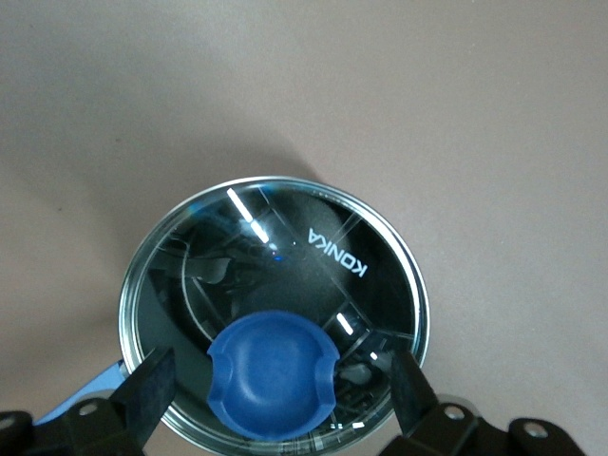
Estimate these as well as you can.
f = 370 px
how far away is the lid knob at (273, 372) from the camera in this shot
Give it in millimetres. 160 millimetres or so.
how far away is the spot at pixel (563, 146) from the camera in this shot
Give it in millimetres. 278 millimetres or so.
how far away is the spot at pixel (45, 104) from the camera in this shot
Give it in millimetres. 254 millimetres or so.
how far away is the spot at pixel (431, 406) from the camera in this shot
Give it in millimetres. 113 millimetres or so.
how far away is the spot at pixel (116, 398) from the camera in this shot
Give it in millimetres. 115 millimetres or so.
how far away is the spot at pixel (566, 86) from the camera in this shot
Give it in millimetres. 270 millimetres or so.
